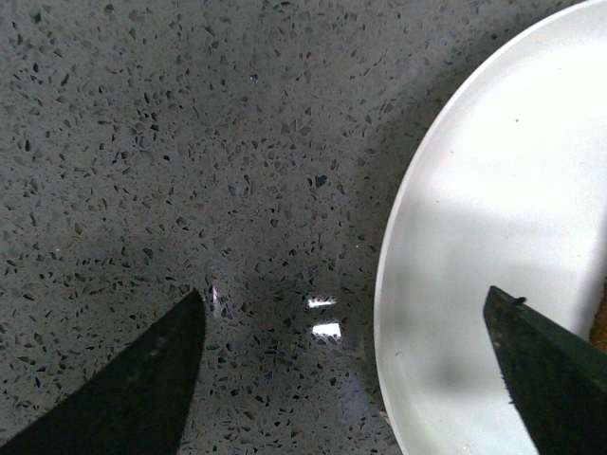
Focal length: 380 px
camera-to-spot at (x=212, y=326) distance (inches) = 4.4
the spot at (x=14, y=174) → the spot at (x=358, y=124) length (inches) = 3.8
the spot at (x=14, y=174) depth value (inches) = 4.0
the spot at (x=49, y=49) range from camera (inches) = 4.0
